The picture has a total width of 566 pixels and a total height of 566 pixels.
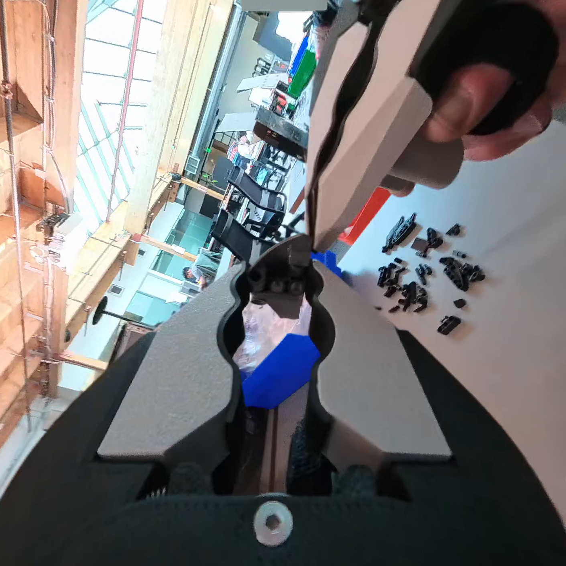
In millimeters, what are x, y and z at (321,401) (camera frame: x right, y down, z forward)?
(9, 27, 71)

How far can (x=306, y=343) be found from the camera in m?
0.47

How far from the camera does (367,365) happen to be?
81mm

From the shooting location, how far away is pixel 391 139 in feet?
0.38

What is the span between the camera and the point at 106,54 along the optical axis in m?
5.05

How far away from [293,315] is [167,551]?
0.331 feet

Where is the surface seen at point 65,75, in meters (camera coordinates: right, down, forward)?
(-2.350, -2.209, 3.583)

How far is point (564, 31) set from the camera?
0.13 m

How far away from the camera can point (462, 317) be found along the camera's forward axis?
1.049 feet

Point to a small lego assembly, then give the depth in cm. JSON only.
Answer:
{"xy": [285, 288], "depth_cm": 12.9}

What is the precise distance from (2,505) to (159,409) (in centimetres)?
2.8

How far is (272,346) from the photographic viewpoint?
21.89 inches

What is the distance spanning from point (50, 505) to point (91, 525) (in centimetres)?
1.1

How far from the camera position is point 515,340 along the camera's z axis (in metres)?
0.26
